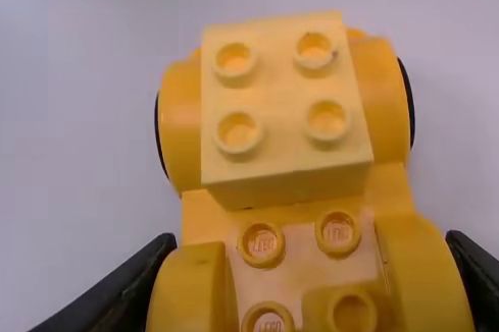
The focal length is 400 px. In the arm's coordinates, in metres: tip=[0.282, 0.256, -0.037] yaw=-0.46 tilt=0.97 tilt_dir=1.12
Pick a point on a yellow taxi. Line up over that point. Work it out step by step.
Yellow taxi: at (288, 100)
Where the gripper would land: (313, 256)
Gap right in the picture ≈ -0.004 m
Gap up in the picture ≈ 0.025 m
Picture right, in the arm's axes = (cos(yaw), sin(yaw)) = (cos(-0.46), sin(-0.46)) = (0.896, -0.444)
Picture up, in the arm's axes = (-sin(yaw), cos(yaw)) = (0.444, 0.896)
Move = gap right × picture right + gap up × picture up = -0.004 × (0.896, -0.444) + 0.025 × (0.444, 0.896) = (0.008, 0.024) m
Goal = tip + move = (0.282, 0.256) + (0.008, 0.024) = (0.290, 0.280) m
Length of the move = √(0.008² + 0.024²) = 0.025 m
Lined up before moving (within 0.02 m)? 0.025 ≥ 0.02, so no
